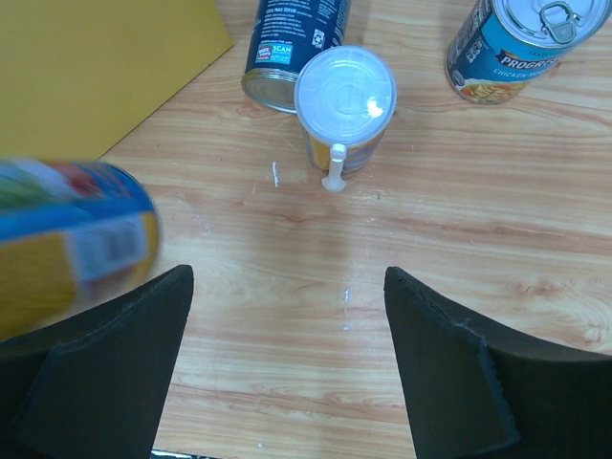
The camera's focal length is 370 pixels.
Q: Compute the depth of the point at (482, 160) in camera coordinates. Tell me briefly.
A: 371 mm, roughly.
Q: Is the point at (594, 135) farther from the camera than the point at (161, 381)?
A: yes
Q: camera to the point at (282, 296) distance pls
Answer in a sentence.
A: The point at (282, 296) sits about 378 mm away.
Q: What distance separates the point at (598, 155) from the camera? Answer in a sentence.
A: Its depth is about 364 mm.
